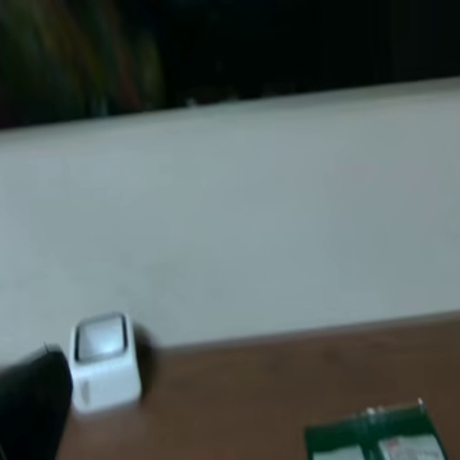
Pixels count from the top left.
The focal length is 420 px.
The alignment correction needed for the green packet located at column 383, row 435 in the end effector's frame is one hundred twenty millimetres to the right and three hundred fourteen millimetres down.
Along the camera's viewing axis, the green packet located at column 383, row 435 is four hundred forty-one millimetres out.
